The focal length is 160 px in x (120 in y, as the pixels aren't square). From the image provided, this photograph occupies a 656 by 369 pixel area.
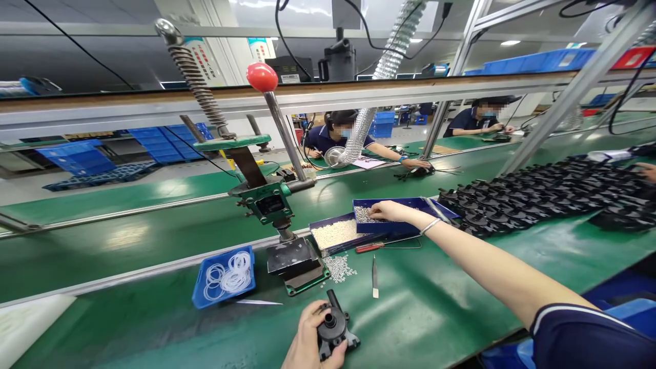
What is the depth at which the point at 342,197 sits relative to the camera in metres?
0.94

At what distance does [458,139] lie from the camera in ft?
5.31

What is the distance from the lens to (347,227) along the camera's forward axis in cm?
53.1

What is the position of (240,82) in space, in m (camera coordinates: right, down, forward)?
(-1.485, -2.308, 2.653)

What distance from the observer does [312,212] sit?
105.5 centimetres

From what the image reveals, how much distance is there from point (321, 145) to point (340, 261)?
1.06 metres

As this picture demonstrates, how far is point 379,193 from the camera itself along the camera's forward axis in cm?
87.2

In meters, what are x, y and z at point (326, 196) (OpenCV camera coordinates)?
(-0.030, 0.069, 0.987)

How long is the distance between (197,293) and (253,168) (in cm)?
41.6

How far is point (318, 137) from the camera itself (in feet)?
4.08

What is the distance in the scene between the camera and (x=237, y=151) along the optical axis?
0.18 meters

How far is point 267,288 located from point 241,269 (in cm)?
9.5

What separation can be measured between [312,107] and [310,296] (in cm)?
54.6

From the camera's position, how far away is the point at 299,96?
0.29 metres

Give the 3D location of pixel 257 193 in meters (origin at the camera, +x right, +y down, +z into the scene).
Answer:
(-0.103, 0.011, 0.227)

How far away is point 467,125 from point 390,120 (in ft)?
9.48

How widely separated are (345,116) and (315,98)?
0.76 meters

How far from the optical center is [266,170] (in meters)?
1.06
